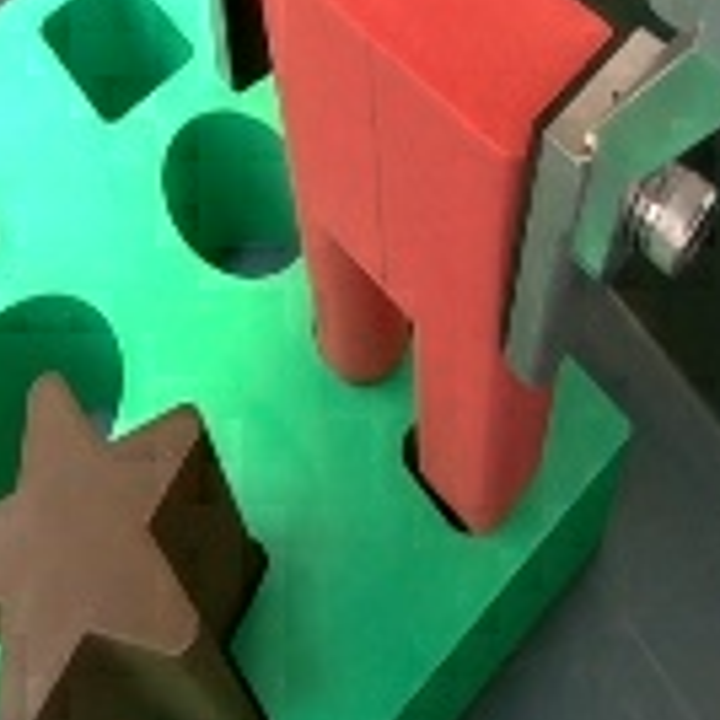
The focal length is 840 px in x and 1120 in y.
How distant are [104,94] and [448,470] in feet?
0.666

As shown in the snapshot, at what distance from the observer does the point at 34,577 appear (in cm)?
15.0

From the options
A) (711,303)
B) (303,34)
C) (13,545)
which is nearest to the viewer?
(303,34)

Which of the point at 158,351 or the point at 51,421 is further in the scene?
the point at 158,351

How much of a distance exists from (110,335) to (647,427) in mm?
160

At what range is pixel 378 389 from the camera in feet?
0.700

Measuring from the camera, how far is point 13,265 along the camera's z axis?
24.3 cm

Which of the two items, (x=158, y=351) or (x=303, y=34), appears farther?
(x=158, y=351)

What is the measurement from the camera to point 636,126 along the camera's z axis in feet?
0.337

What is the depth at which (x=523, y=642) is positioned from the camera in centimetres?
23.4

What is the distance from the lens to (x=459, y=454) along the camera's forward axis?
0.555 feet

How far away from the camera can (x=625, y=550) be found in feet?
0.791

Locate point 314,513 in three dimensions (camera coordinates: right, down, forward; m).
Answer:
(-0.011, 0.028, 0.203)

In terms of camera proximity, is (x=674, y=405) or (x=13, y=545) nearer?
(x=13, y=545)

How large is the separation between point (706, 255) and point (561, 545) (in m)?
0.084

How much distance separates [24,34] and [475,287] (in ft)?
0.701

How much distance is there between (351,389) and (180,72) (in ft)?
0.352

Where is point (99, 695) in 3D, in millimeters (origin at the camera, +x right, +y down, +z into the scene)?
(-48, 46, 154)

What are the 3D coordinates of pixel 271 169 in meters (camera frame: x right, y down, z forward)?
(-0.029, -0.046, 0.270)

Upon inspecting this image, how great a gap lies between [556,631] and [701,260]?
91 mm

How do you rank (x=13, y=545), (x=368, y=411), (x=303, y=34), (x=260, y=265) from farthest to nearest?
(x=260, y=265) > (x=368, y=411) > (x=13, y=545) > (x=303, y=34)

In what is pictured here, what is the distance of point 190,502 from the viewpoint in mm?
163

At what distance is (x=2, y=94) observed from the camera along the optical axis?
273 mm
